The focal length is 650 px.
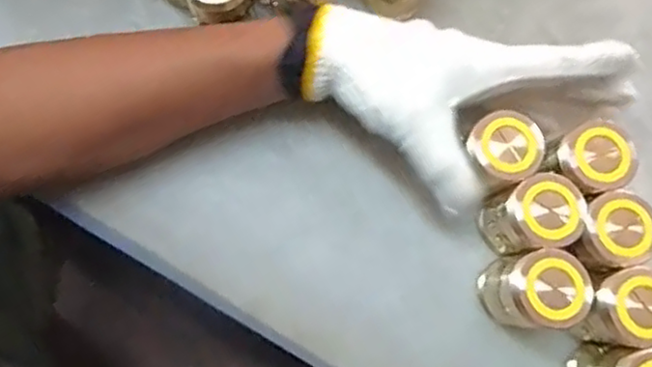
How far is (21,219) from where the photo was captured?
553 millimetres

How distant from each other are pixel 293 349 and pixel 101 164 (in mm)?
163

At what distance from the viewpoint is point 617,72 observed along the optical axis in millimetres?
368

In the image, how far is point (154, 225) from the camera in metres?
0.424

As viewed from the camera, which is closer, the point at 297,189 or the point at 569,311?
the point at 569,311

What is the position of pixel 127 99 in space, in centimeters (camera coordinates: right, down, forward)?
(-10.9, -4.6, 35.1)

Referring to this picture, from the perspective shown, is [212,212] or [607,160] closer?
[607,160]

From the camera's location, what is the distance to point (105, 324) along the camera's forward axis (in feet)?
3.442

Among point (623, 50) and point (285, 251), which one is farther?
point (285, 251)

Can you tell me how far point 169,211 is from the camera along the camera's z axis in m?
0.425

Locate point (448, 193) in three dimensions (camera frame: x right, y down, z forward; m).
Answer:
(0.068, 0.005, 0.364)

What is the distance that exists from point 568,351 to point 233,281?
215 millimetres

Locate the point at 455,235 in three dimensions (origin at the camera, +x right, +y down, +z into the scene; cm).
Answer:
(8.3, 3.2, 42.3)

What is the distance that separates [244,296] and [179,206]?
72mm

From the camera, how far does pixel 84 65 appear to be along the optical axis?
1.125ft

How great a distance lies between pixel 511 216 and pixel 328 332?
13.4 cm

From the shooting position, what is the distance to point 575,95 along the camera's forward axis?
0.389 meters

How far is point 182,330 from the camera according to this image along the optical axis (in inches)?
42.30

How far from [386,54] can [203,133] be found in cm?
12.7

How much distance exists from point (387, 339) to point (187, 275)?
0.132m

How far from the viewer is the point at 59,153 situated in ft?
1.144
